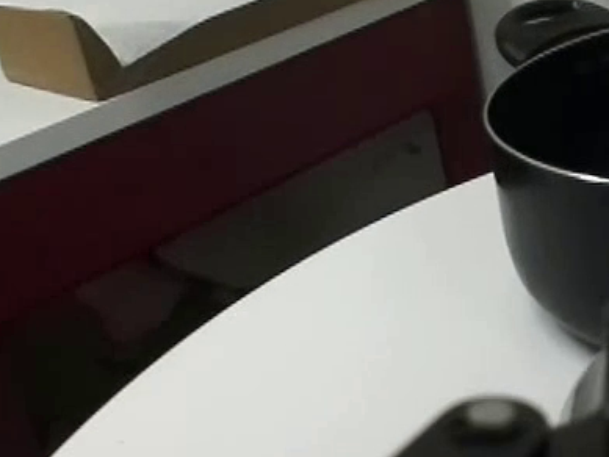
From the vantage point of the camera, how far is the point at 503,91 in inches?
22.52

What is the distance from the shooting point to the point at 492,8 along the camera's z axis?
1.26m

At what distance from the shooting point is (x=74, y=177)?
1.02 metres

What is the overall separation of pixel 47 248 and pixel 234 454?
52.2 cm

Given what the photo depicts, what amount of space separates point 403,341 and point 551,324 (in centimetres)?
7.5

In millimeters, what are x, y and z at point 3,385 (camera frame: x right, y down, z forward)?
(-238, 128, 1022)

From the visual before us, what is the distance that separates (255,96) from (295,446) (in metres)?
0.64

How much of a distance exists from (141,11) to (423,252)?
44.9 centimetres

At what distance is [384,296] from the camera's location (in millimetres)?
624

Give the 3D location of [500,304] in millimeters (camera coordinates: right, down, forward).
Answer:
(100, 39, 587)

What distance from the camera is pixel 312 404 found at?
0.55m

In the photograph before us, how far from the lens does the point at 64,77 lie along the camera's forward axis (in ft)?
3.42

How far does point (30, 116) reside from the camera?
101.7 centimetres

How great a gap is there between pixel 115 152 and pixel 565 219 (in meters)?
0.61

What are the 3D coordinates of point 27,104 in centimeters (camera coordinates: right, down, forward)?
(-22.8, -10.7, 105.3)

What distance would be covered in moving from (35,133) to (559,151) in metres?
0.50

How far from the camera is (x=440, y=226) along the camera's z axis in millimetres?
687

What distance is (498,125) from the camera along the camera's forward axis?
21.95 inches
